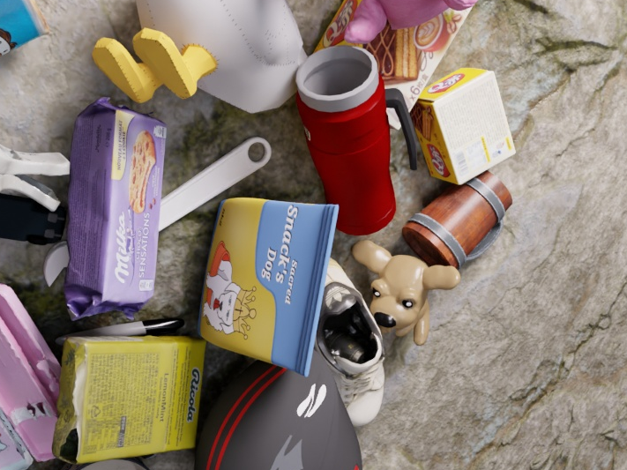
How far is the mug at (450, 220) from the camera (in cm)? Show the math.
Edge pixels: (417, 255), (505, 186)
True span ≈ 13.4 cm
Apparent span = √((505 - 417)² + (255 - 186)²) = 112 px
Focal length ≈ 810 px
Distance from the camera = focal length × true span / apparent span = 810 × 13.4 / 112 = 96.9 cm
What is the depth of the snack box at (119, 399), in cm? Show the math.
Edge pixels: (57, 399), (200, 399)
True span ≈ 14.5 cm
Apparent span = 200 - 57 = 143 px
Distance from the camera = focal length × true span / apparent span = 810 × 14.5 / 143 = 82.1 cm
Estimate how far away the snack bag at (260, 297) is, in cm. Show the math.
Edge pixels: (280, 200), (252, 358)
True span ≈ 15.7 cm
Apparent span = √((280 - 252)² + (358 - 200)²) = 160 px
Distance from the camera = focal length × true span / apparent span = 810 × 15.7 / 160 = 79.5 cm
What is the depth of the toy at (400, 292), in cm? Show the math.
Edge pixels: (352, 249), (459, 282)
True span ≈ 13.3 cm
Apparent span = √((459 - 352)² + (282 - 249)²) = 112 px
Distance from the camera = focal length × true span / apparent span = 810 × 13.3 / 112 = 96.2 cm
